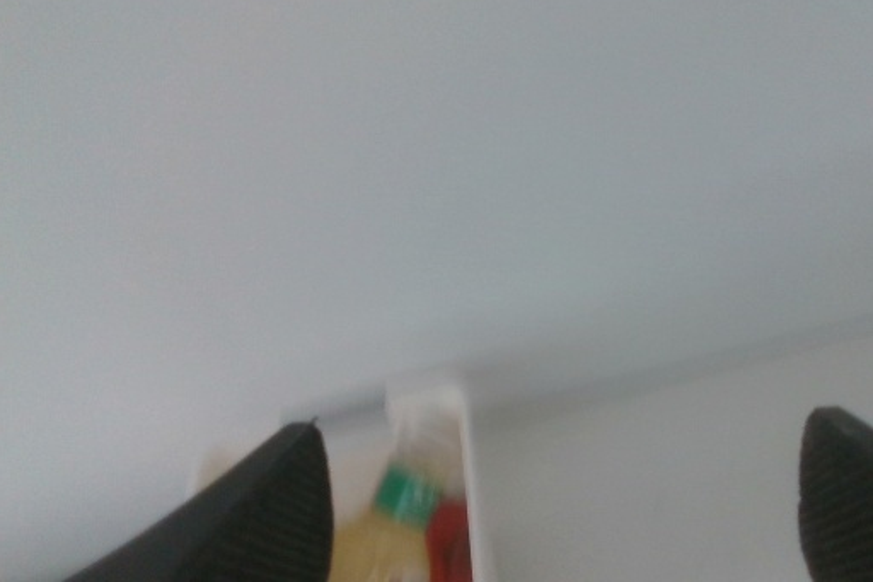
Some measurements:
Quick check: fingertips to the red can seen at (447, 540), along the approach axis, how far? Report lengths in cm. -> Approx. 30.9 cm.
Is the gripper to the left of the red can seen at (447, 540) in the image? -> no
